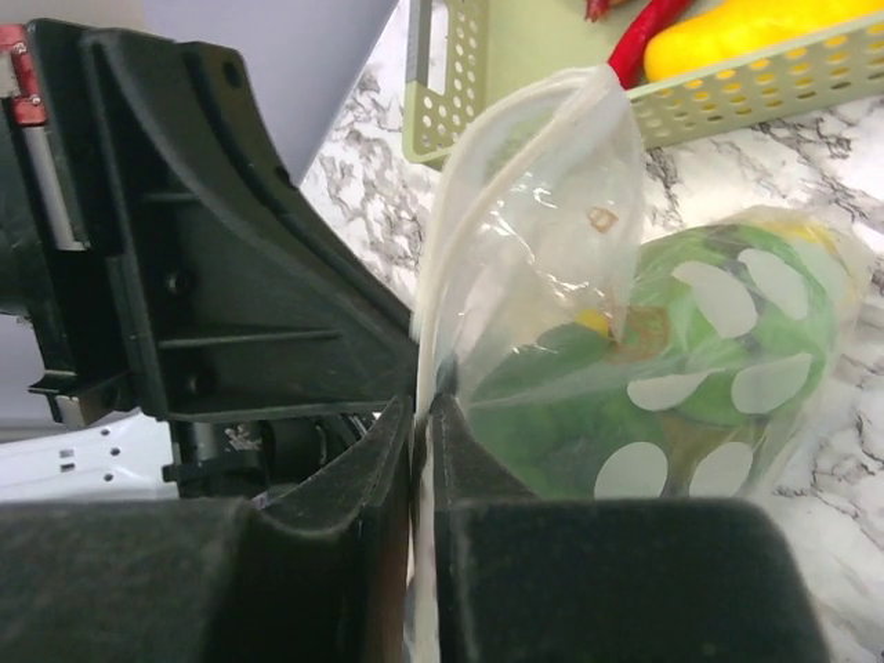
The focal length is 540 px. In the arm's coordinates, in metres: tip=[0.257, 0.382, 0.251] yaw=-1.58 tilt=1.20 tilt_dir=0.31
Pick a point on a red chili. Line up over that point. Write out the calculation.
Red chili: at (630, 42)
Going straight down, the gripper lands at: (675, 428)
Gap right in the picture ≈ 0.009 m, after correcting for the viewing angle (in raw pixels, the point is left of the landing spot)
Gap up in the picture ≈ 0.241 m
Picture right, in the arm's axes = (cos(yaw), sin(yaw)) = (cos(-1.58), sin(-1.58)) = (-0.009, -1.000)
Picture up, in the arm's axes = (-sin(yaw), cos(yaw)) = (1.000, -0.009)
Move = gap right × picture right + gap up × picture up = 0.009 × (-0.009, -1.000) + 0.241 × (1.000, -0.009) = (0.241, -0.011) m
Goal = tip + move = (0.257, 0.382) + (0.241, -0.011) = (0.498, 0.371) m
Distance to move = √(0.241² + (-0.011)²) = 0.241 m
Lined up before moving (within 0.02 m)? 0.241 ≥ 0.02, so no
